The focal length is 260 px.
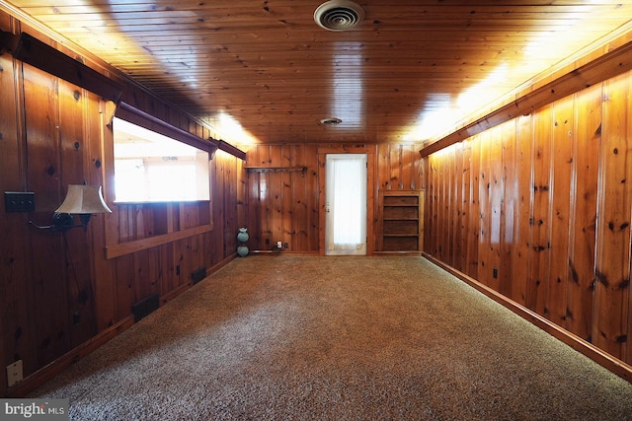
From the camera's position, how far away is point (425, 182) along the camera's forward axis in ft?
16.8

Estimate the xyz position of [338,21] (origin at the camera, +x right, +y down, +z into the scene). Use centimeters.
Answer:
(14, -117, 159)

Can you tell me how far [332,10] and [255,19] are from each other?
0.48 metres

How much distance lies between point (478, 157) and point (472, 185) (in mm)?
384

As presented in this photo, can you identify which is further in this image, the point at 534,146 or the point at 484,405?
the point at 534,146

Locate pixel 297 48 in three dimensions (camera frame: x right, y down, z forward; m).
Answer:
(-0.13, -1.19, 1.90)

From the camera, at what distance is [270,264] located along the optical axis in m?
4.56

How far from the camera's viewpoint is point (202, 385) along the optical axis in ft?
5.17

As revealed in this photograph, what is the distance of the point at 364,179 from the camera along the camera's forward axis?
5.22m

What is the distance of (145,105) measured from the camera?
103 inches

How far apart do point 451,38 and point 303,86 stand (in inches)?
51.4

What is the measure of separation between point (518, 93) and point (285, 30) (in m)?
2.40

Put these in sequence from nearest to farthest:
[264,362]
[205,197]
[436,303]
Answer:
[264,362] → [436,303] → [205,197]

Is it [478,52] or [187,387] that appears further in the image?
[478,52]

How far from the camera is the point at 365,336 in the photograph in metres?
2.13

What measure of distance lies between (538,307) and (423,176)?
3.21m

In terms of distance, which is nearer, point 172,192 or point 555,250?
point 555,250

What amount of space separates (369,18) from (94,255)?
2.58 metres

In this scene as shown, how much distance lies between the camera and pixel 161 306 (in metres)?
2.78

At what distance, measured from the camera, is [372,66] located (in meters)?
2.16

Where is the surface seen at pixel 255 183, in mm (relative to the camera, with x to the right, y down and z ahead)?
(-1248, -548, 5320)

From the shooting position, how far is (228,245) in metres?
4.71

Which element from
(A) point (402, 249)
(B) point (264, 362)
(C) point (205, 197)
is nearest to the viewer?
(B) point (264, 362)
